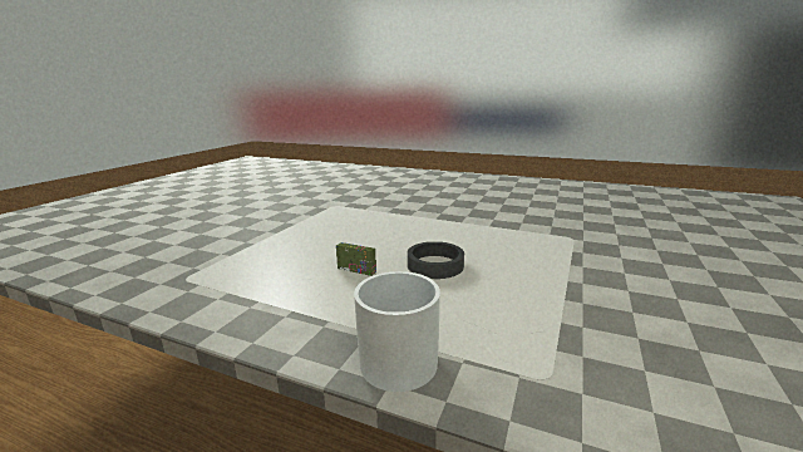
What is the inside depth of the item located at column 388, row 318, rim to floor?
roughly 8.6 cm
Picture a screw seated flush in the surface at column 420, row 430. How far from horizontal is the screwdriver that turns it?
roughly 1 degree
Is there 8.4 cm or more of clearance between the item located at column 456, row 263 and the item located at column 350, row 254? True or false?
false
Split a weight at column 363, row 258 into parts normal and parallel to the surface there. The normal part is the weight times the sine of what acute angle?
roughly 1 degree
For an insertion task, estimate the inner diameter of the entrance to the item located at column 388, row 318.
roughly 7.8 cm
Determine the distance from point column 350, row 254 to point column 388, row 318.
roughly 27.7 cm
